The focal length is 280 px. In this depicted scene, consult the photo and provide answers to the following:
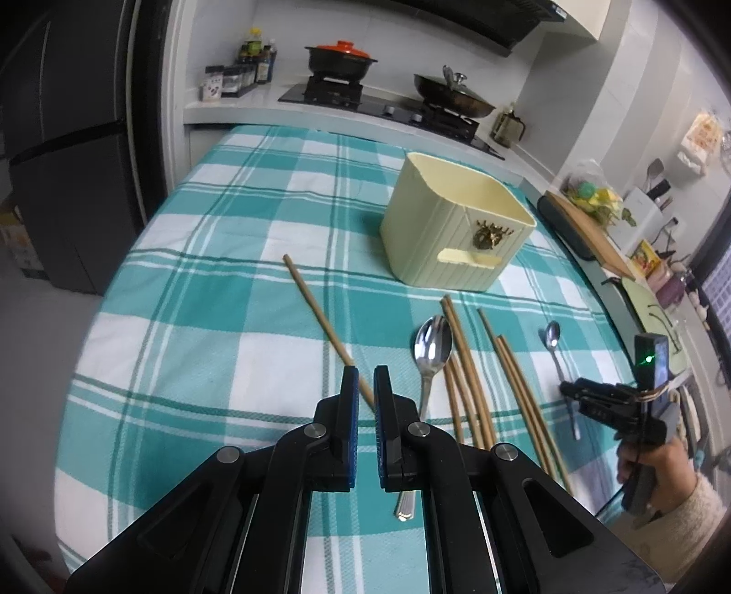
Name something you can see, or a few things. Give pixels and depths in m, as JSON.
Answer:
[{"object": "cream holder", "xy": [457, 228], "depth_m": 0.273}, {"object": "lone chopstick", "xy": [320, 315], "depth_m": 0.276}]

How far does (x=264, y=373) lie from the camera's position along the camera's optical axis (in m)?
0.224

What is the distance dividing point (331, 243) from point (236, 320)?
0.526 feet

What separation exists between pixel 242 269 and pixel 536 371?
14.75 inches

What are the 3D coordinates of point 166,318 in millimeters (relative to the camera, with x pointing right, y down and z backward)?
(-190, 15, -226)

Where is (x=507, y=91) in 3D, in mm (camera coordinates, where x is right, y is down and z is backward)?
(686, -1006, -927)

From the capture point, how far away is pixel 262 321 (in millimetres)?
256

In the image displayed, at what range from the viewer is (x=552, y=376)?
0.306m

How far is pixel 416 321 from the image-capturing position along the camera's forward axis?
0.307 metres

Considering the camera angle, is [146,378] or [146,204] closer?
[146,378]

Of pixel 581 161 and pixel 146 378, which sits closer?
pixel 146 378

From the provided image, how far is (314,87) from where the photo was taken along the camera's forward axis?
2.268 ft

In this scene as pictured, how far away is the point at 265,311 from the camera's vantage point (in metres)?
0.264

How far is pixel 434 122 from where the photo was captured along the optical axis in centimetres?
81.4

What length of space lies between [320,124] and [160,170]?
1.480 feet

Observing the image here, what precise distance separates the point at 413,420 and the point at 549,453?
0.278 meters

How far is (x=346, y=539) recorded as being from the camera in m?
0.152
